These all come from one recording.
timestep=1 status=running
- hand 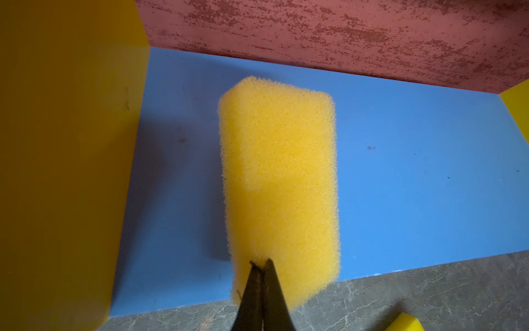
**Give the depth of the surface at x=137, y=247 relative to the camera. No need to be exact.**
That's 12 centimetres.

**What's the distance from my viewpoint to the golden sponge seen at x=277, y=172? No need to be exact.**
It's about 10 centimetres away.

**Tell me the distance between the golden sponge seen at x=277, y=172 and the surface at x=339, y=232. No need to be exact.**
It comes to 9 centimetres.

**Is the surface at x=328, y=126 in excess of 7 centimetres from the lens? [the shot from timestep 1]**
yes

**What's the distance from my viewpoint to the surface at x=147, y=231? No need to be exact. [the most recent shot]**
Roughly 13 centimetres from the viewpoint.

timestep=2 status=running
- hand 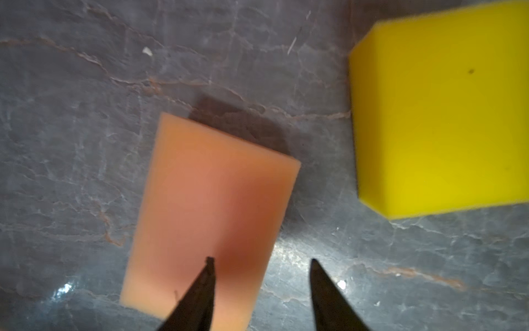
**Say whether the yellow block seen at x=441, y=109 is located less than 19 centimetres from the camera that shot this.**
yes

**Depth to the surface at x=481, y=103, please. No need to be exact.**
About 8 centimetres from the camera.

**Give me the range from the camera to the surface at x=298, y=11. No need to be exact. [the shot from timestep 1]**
Close to 27 centimetres.

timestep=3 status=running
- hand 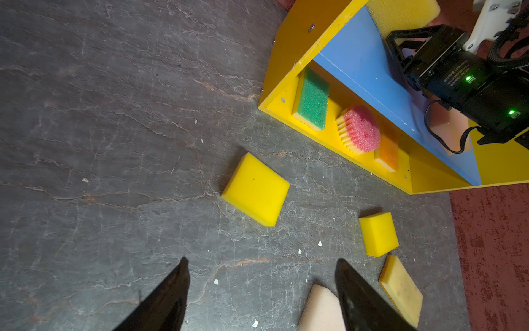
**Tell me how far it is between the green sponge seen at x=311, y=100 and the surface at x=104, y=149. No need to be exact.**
Around 34 centimetres.

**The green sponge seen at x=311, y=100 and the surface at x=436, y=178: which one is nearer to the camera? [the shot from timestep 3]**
The green sponge seen at x=311, y=100.

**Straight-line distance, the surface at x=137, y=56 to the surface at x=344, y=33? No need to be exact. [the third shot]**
Around 29 centimetres.

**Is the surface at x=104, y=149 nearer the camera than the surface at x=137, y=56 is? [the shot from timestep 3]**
yes

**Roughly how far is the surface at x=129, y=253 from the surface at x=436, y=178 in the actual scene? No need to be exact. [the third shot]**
Approximately 67 centimetres.

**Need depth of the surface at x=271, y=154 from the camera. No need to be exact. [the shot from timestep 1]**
10 centimetres or so.

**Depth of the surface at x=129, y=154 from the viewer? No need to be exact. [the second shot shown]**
Roughly 12 centimetres from the viewpoint.

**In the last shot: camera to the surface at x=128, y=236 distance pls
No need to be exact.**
Approximately 21 centimetres.

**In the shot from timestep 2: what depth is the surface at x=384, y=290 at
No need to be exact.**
13 centimetres from the camera.

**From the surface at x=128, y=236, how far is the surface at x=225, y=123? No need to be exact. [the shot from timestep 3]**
The distance is about 19 centimetres.

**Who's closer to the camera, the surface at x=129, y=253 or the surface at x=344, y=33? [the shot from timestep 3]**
It looks like the surface at x=129, y=253 is nearer.

